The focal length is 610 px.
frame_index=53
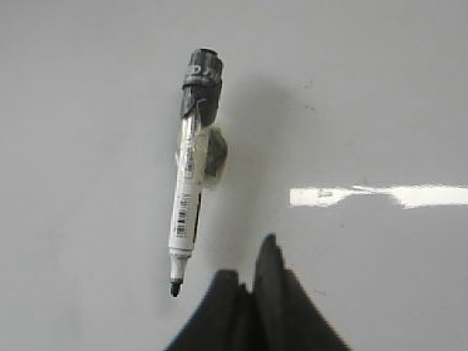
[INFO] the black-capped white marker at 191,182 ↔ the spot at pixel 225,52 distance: 86mm
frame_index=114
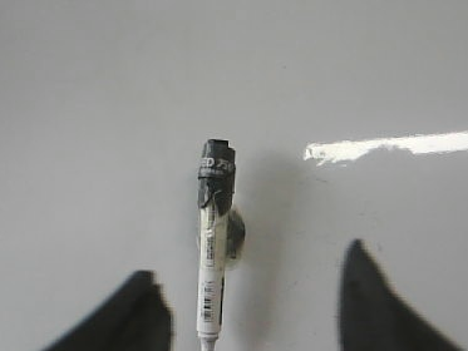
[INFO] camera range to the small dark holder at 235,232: 368mm
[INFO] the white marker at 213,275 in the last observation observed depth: 358mm
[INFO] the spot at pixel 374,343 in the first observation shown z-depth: 355mm
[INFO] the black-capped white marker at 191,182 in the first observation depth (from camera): 342mm
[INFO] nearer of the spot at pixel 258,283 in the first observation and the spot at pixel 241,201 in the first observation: The spot at pixel 258,283 in the first observation
